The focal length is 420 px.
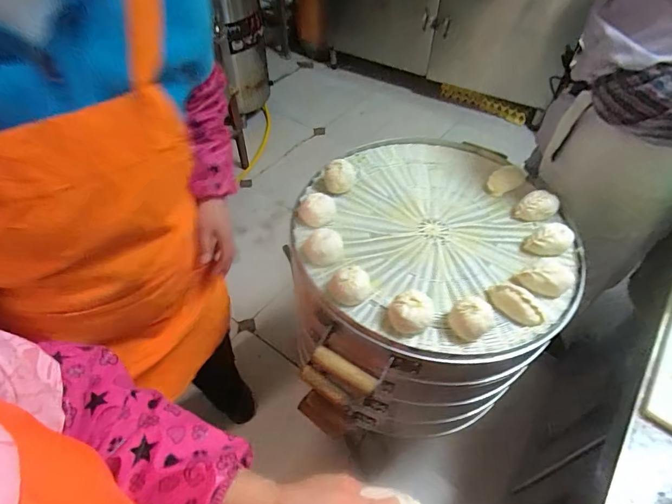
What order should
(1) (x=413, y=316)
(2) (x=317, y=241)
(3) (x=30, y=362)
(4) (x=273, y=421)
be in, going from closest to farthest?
(3) (x=30, y=362), (1) (x=413, y=316), (2) (x=317, y=241), (4) (x=273, y=421)

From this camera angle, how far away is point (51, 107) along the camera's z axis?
0.38m

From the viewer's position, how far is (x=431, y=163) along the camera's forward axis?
3.109 ft

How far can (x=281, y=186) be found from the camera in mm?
2057

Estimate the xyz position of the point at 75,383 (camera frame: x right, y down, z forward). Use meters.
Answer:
(-0.211, 0.106, 0.336)

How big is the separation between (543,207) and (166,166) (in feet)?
2.23

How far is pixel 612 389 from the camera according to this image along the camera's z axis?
1251 mm

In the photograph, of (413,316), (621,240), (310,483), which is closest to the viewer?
(310,483)

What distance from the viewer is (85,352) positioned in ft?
1.20

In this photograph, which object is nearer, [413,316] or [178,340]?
[413,316]

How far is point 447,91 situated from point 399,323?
85.77 inches

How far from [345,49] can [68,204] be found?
7.653 feet

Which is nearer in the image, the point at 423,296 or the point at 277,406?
the point at 423,296

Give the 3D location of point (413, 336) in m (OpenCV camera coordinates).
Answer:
(0.123, 0.134, 0.662)

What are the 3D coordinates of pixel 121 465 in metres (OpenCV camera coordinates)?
(-0.168, 0.167, 0.325)

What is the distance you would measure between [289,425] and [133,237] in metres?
1.10

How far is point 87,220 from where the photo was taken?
0.46 meters

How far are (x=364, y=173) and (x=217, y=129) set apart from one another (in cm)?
34.0

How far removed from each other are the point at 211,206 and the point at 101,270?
0.21 m

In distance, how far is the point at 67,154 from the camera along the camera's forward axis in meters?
0.41

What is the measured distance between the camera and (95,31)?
38.4cm

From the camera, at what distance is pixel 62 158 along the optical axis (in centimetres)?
40.8

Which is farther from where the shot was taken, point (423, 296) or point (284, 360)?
point (284, 360)
